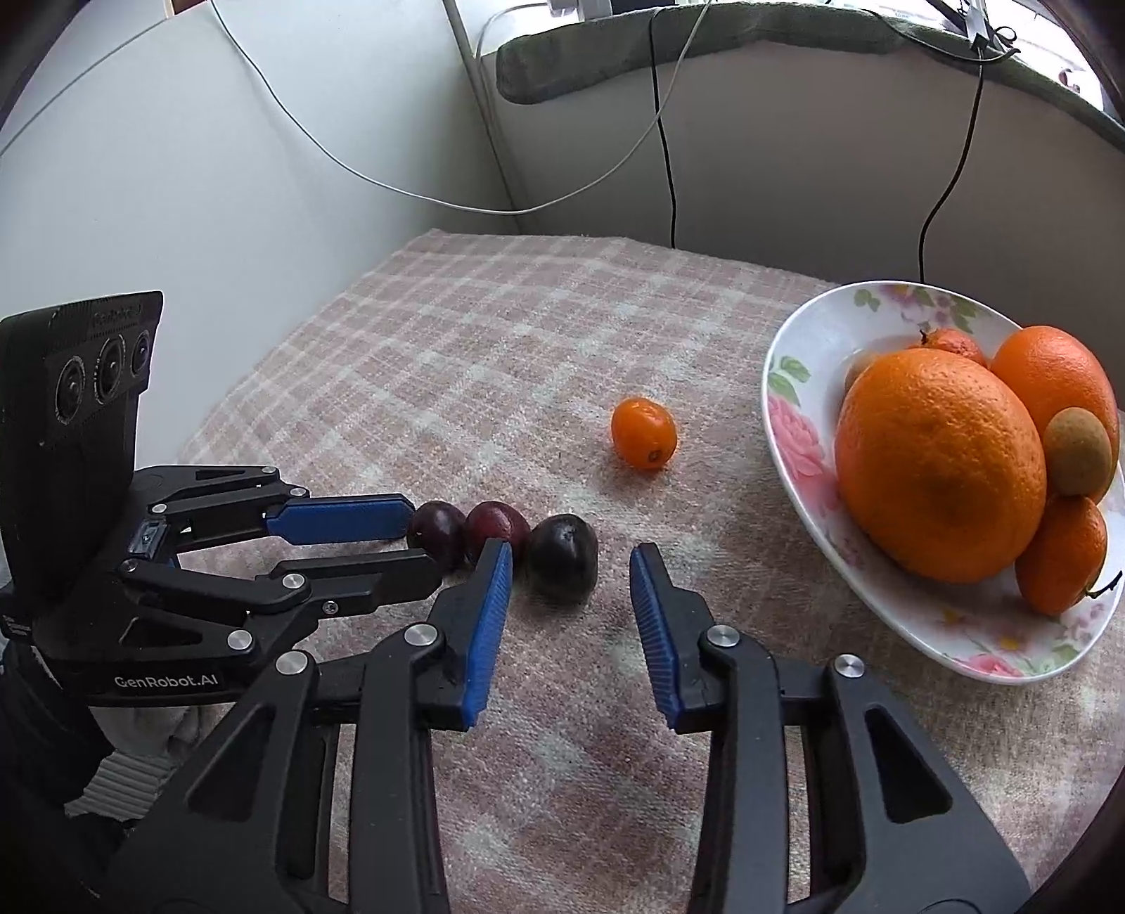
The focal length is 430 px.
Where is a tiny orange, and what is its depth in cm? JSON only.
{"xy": [642, 429], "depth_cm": 15.1}
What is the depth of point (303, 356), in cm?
31.0
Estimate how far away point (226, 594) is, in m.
0.085
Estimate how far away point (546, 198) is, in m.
0.469
